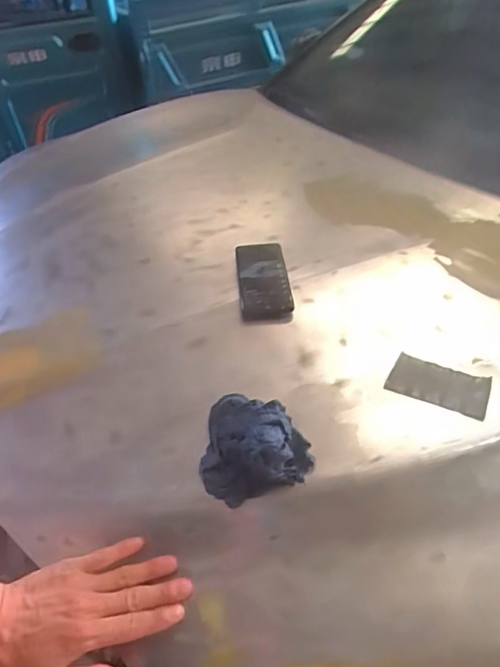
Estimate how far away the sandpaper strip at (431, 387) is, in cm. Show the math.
Edge pixels: (391, 369), (488, 401)
Actual span across the line of sight ≈ 12.8 cm
Span in pixels = √((488 - 391)² + (401 - 369)²) = 102 px
Focal length ≈ 460 px
Distance from the camera = focal length · actual span / span in pixels = 460 · 12.8 / 102 = 57.7 cm
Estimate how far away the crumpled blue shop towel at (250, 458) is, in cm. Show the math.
Edge pixels: (198, 465), (314, 465)
Actual span across the line of sight ≈ 12.9 cm
Span in pixels = 314 - 198 = 116 px
Distance from the camera = focal length · actual span / span in pixels = 460 · 12.9 / 116 = 51.2 cm
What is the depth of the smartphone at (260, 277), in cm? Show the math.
Edge pixels: (260, 244), (268, 320)
Actual span across the line of sight ≈ 12.0 cm
Span in pixels = √((268 - 260)² + (320 - 244)²) = 76 px
Distance from the camera = focal length · actual span / span in pixels = 460 · 12.0 / 76 = 72.6 cm
